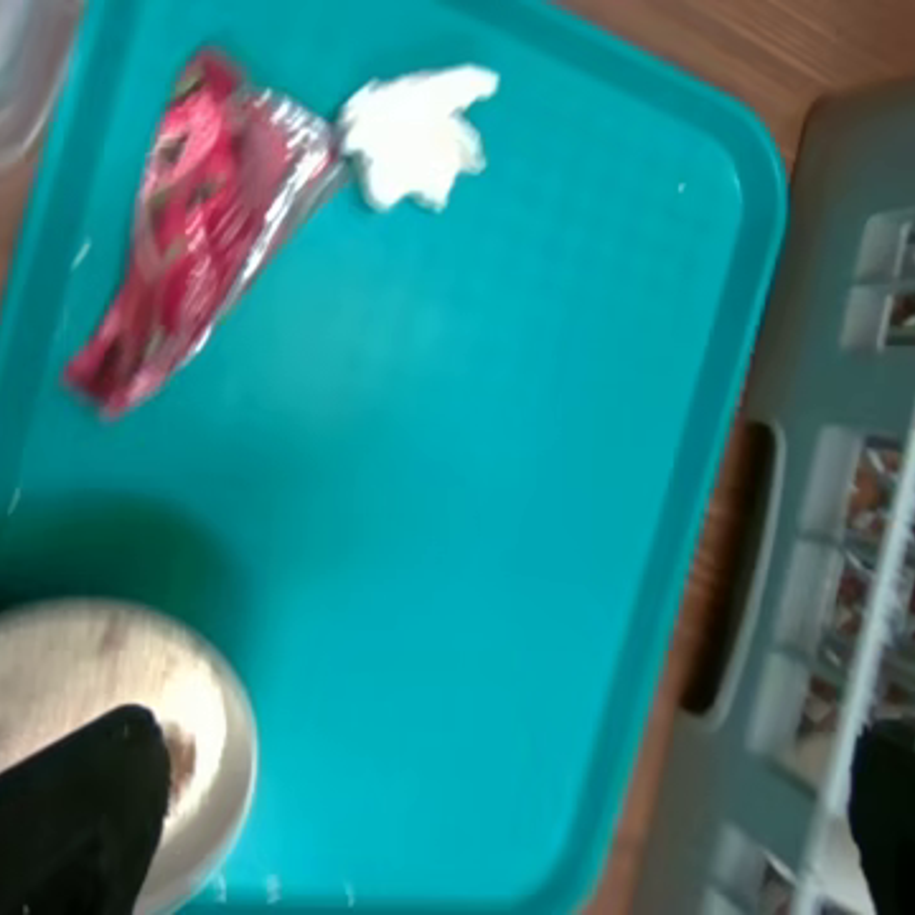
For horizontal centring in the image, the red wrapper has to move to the right.
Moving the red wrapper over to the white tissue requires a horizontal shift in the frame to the right.
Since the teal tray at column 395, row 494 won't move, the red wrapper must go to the right in the image to meet it.
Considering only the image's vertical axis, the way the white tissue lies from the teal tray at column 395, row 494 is up.
